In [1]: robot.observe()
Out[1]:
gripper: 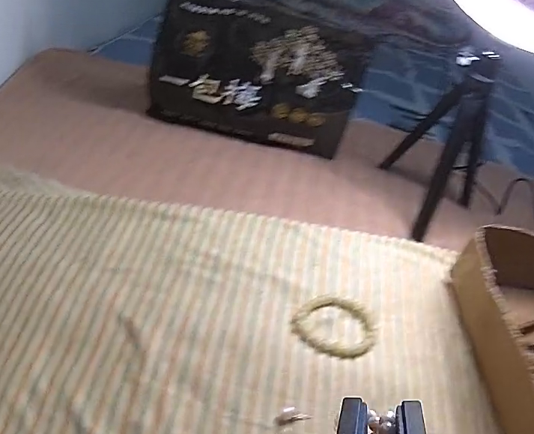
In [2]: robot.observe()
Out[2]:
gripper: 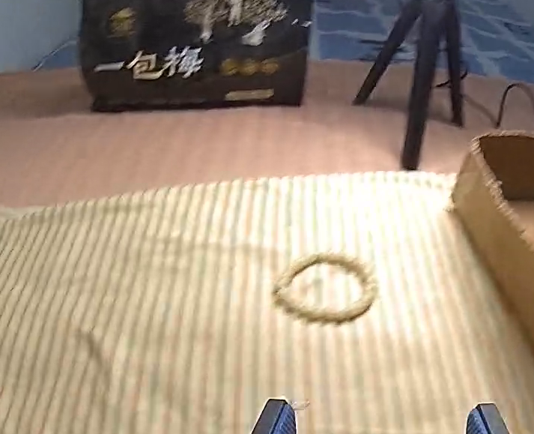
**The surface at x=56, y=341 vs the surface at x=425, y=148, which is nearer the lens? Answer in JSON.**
{"estimate": "surface at x=56, y=341"}

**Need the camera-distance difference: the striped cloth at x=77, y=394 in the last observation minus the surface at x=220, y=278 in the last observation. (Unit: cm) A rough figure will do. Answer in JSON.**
{"estimate_cm": -6}

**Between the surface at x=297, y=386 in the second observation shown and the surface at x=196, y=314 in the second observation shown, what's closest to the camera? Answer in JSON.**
{"estimate": "surface at x=297, y=386 in the second observation shown"}

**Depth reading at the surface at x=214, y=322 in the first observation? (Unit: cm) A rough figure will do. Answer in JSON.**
{"estimate_cm": 31}

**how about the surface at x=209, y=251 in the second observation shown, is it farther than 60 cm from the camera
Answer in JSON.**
{"estimate": false}

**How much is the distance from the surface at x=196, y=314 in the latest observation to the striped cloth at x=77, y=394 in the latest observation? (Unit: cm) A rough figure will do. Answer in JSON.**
{"estimate_cm": 9}

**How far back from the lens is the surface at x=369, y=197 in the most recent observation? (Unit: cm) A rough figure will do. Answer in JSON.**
{"estimate_cm": 35}

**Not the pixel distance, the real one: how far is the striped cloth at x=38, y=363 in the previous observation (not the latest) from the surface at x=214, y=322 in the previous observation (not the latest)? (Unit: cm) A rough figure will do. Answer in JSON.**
{"estimate_cm": 13}

